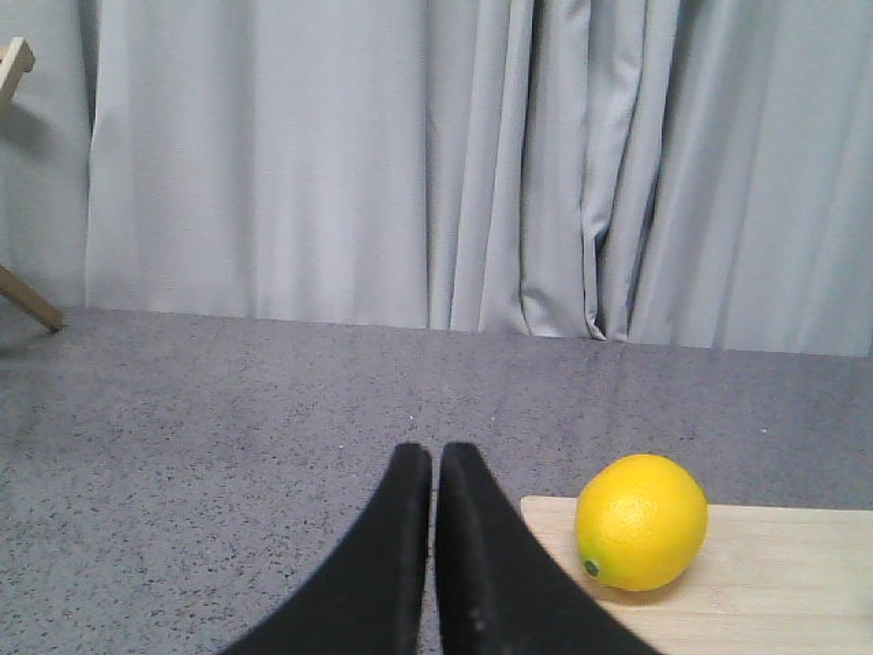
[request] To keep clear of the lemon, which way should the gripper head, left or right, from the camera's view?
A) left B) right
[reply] A
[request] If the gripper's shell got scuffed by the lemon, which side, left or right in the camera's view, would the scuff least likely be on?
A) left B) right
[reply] A
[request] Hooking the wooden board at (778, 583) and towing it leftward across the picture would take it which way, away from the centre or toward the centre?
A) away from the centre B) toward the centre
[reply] B
